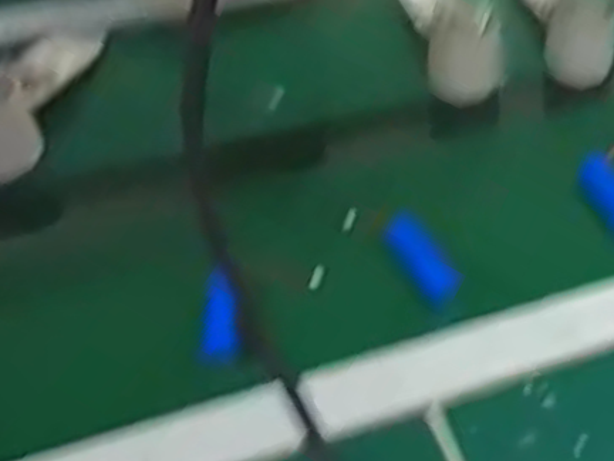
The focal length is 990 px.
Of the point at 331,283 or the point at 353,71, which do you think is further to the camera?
the point at 353,71

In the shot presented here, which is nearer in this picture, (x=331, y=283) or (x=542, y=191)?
(x=331, y=283)

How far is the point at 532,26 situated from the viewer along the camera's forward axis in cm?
72.2

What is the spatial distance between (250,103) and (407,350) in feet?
1.378

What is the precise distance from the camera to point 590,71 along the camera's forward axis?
718 mm

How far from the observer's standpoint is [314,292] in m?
0.604

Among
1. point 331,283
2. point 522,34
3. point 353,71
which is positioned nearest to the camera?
point 331,283

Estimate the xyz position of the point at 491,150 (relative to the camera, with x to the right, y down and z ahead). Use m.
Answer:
(0.136, -0.060, 0.723)

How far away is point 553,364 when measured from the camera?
1.736 feet

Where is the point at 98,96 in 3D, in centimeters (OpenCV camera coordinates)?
(-14.0, -9.5, 74.7)

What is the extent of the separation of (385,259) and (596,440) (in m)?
0.196

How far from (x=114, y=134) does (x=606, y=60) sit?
36.2 centimetres

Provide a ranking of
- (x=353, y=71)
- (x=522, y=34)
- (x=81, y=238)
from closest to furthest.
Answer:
1. (x=522, y=34)
2. (x=81, y=238)
3. (x=353, y=71)

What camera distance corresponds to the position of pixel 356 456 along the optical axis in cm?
48.4

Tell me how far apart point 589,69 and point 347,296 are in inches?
10.38

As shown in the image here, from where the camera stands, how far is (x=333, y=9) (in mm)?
918

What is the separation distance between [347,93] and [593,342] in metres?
0.469

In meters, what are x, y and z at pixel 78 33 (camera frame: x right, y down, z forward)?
(-0.160, -0.144, 0.778)

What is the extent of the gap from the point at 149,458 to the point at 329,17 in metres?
0.505

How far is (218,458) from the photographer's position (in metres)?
0.528

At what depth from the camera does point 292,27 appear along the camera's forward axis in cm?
89.2

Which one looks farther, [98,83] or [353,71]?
[353,71]

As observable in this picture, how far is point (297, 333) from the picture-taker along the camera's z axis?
0.600m
